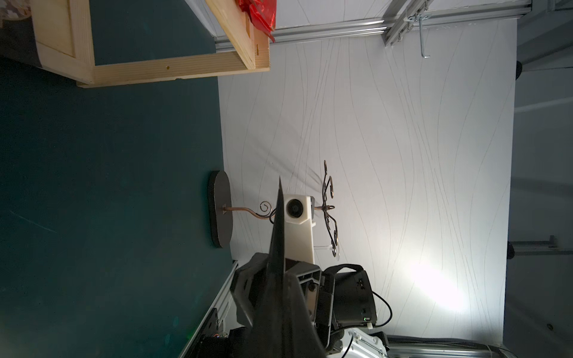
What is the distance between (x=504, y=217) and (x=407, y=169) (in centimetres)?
35.3

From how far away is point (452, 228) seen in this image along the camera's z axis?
2.255ft

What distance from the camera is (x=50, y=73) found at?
21.2cm

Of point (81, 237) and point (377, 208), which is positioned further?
point (377, 208)

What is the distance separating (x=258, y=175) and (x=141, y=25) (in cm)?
47.9

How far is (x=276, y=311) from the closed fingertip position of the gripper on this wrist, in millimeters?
24

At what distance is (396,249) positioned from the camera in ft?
2.324

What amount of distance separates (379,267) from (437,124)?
1.637 ft

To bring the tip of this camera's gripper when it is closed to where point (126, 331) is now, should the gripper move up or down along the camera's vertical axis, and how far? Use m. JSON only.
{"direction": "down", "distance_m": 0.161}

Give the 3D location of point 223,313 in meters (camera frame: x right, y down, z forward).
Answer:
(-0.180, 0.395, 0.603)

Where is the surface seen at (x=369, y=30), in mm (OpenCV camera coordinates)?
(275, -424, 638)

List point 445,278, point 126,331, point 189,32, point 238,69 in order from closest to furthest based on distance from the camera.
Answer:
point 238,69
point 126,331
point 189,32
point 445,278

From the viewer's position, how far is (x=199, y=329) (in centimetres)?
47.2

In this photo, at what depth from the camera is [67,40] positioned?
208 mm

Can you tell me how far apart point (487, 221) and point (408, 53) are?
590mm

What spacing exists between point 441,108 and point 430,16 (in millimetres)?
262

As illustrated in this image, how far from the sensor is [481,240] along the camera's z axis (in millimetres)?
683

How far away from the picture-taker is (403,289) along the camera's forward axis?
718mm

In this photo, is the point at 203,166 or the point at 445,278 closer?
the point at 203,166

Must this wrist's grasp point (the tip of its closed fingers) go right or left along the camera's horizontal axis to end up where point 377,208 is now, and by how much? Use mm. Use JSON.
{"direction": "right", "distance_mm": 330}

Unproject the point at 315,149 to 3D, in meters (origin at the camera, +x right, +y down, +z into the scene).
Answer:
(0.113, -0.077, 0.701)

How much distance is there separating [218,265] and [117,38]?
1.763 feet

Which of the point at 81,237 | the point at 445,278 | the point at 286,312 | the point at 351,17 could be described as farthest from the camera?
the point at 445,278

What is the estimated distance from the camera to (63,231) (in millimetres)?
217

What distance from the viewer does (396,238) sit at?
2.313 feet

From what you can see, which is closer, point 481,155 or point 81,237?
point 81,237

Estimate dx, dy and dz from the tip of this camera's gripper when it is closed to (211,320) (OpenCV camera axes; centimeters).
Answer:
(-18.5, 30.7, 42.2)
